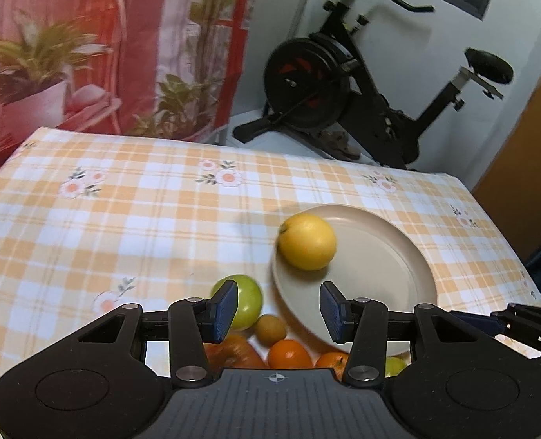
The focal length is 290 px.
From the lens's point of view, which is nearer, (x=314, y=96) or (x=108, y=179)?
(x=108, y=179)

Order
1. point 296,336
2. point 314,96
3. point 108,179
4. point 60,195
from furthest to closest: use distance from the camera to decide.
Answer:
point 314,96 > point 108,179 > point 60,195 > point 296,336

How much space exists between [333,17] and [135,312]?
1330mm

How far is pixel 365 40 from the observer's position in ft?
4.04

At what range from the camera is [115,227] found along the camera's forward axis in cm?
29.0

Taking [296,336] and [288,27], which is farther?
[288,27]

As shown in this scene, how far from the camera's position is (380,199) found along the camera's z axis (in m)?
0.44

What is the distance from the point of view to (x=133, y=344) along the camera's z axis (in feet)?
0.24

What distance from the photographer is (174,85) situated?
701 millimetres

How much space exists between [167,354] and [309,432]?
20.9cm

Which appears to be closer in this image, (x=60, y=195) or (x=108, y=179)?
(x=60, y=195)

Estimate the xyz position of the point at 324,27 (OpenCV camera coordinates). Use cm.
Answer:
(23.3, -85.0, 108.0)

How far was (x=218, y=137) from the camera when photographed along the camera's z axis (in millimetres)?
1071

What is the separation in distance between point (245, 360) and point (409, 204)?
15.33 inches

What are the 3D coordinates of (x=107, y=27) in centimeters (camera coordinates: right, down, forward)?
(-32.0, -37.3, 41.5)

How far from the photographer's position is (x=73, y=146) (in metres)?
0.37

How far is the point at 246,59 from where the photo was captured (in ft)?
4.29

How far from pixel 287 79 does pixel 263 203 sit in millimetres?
1145

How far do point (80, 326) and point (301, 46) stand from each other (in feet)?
4.42

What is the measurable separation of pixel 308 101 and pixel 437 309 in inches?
53.37

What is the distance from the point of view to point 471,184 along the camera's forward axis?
47.82 inches

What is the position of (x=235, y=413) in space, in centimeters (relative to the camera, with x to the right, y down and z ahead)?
(-0.7, 3.8, 4.8)

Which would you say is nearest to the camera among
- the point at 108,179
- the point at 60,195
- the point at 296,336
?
the point at 296,336
